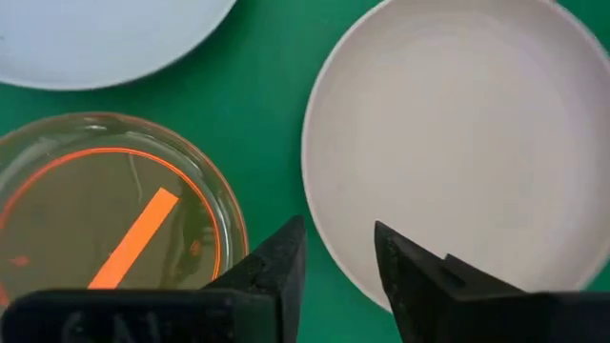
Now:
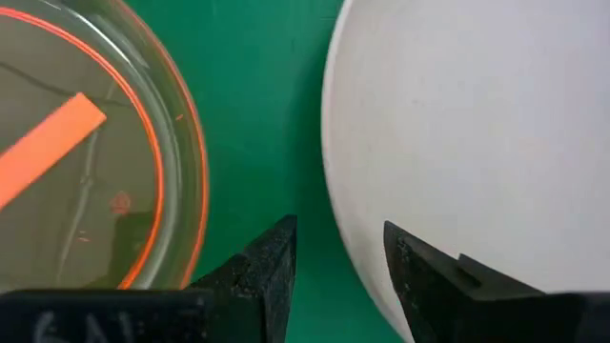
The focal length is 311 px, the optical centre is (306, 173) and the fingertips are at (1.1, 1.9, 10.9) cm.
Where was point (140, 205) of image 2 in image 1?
[207, 247]
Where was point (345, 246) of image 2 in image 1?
[331, 256]
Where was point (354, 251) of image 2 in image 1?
[338, 260]
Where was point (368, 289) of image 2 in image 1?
[361, 290]
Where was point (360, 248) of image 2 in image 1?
[343, 257]
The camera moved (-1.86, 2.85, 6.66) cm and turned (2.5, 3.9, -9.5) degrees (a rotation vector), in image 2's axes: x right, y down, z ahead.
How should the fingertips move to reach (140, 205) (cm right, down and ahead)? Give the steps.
In image 1: (207, 247)
Lens distortion: small
Corrected for the turn = (207, 247) rotated by (-2.5, -3.9, 9.5) degrees = (170, 244)
Disparity in y = 244 - 205 = 39 px
Pixels from centre = 244 - 173 = 71 px
Depth = (focal length × move down - pixels from centre × move ahead) / disparity = (311 × 2.85 - 71 × 6.66) / 39 = (886.35 - 472.86) / 39 = 413.49 / 39 = 10.6 cm
Right of the camera = (x - centre x) × depth / focal length = (140 - 306) × 10.6 / 311 = -5.7 cm
Down from the camera = (y - centre y) × depth / focal length = (205 - 173) × 10.6 / 311 = 1.1 cm
Offset = (right, down, depth) - fingertips = (-5.7, 1.1, 10.6) - (1.1, 1.9, 10.9) = (-6.8, -0.8, -0.3) cm
Would closing now pinch that exact spot? no
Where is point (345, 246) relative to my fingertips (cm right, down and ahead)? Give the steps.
In image 1: (331, 256)
Lens distortion: small
Corrected for the turn = (331, 256) rotated by (-2.5, -3.9, 9.5) degrees = (295, 272)
Disparity in x = 295 - 345 = -50 px
Pixels from centre = 295 - 306 = -11 px
Depth = (focal length × move right - pixels from centre × move ahead) / disparity = (311 × (-1.86) - (-11) × 6.66) / (-50) = (-578.46 - (-73.26)) / (-50) = -505.2 / (-50) = 10.1 cm
Right of the camera = (x - centre x) × depth / focal length = (345 - 306) × 10.1 / 311 = 1.3 cm
Down from the camera = (y - centre y) × depth / focal length = (246 - 173) × 10.1 / 311 = 2.4 cm
Offset = (right, down, depth) - fingertips = (1.3, 2.4, 10.1) - (1.1, 1.9, 10.9) = (0.2, 0.5, -0.8) cm
Would closing now pinch that exact spot? yes
